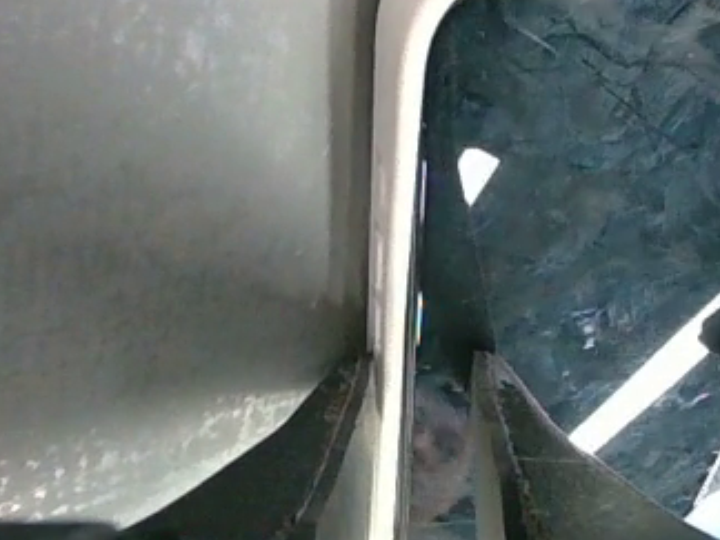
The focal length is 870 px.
Query: Estimate the straight-line distance from the gripper tips to the case at x=394, y=65.
A: 37 mm
B: 61 mm
Result: B
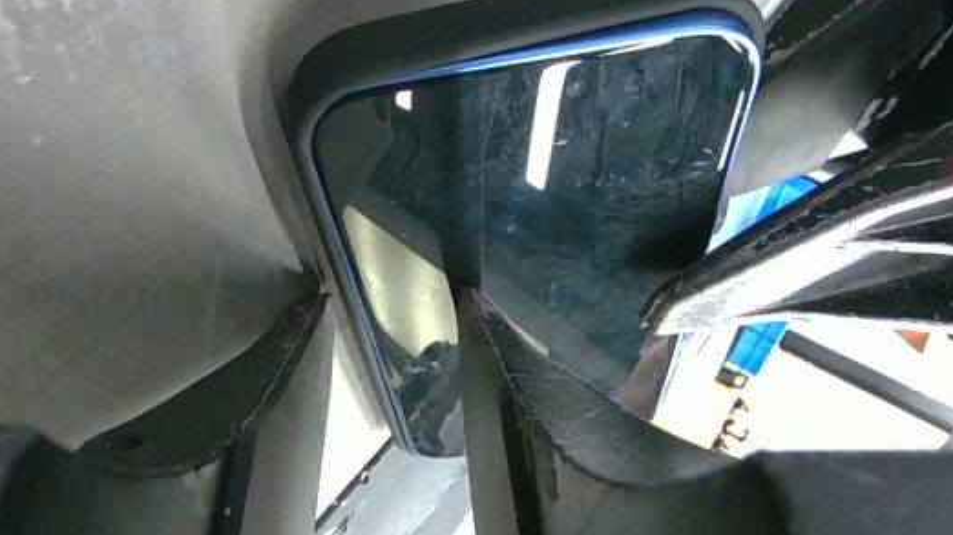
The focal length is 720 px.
Query: Estimate the straight-line distance from the gripper tips to the dark case at x=523, y=0.
A: 69 mm
B: 111 mm
Result: A
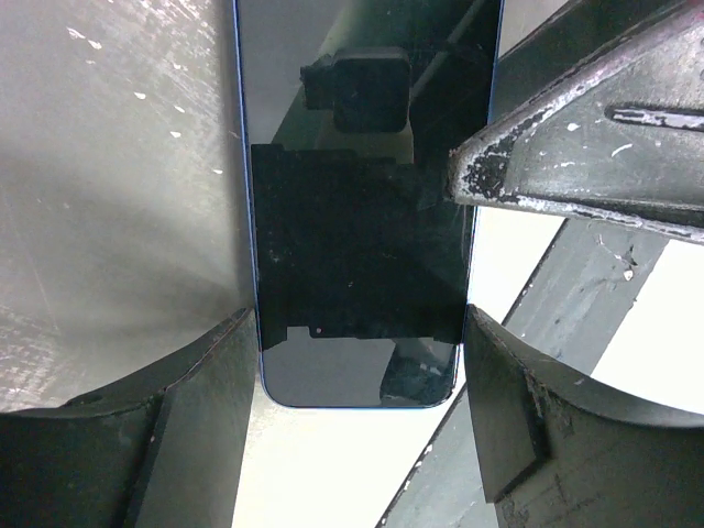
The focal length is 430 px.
Query: Estimate the straight-line distance from the gripper tips to the phone at x=358, y=219.
A: 82 mm
B: 180 mm
C: 396 mm
D: 37 mm
Result: D
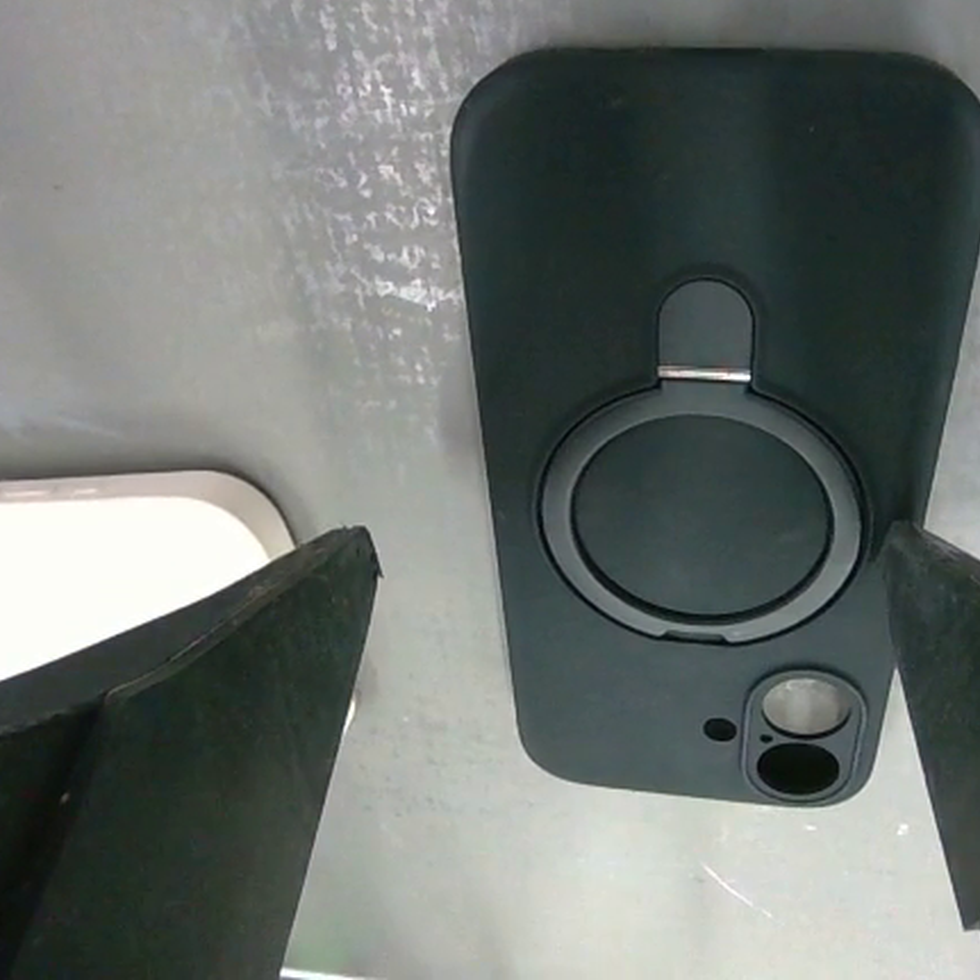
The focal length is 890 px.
Query: Estimate the straight-line distance from the gripper tips to the black phone case at x=726, y=276.
A: 28 mm
B: 49 mm
C: 85 mm
D: 16 mm
Result: B
